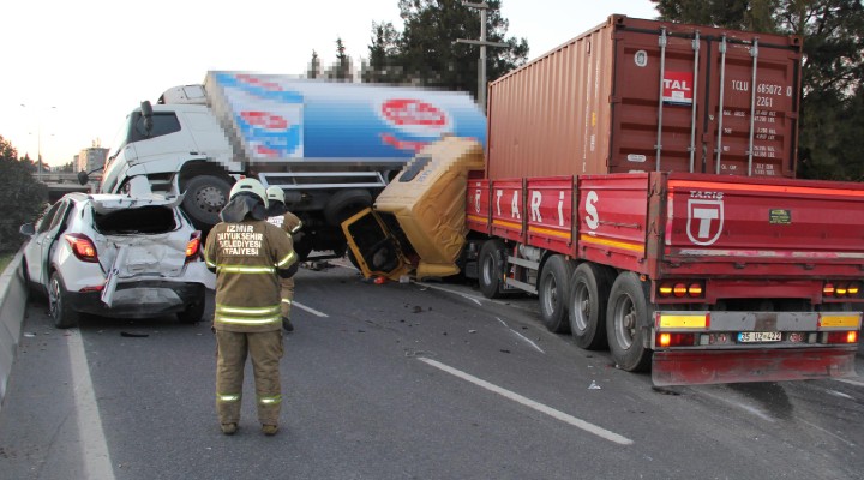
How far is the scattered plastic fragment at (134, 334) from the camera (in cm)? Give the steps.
Endpoints: (119, 334), (149, 336)
Actual size ≈ 32.7 cm
Size in pixels = sqrt((149 - 119)^2 + (336 - 334)^2) = 30 px
Focal length ≈ 720 px
Distance = focal length * actual size / size in pixels = 720 * 32.7 / 30 = 784.8 cm
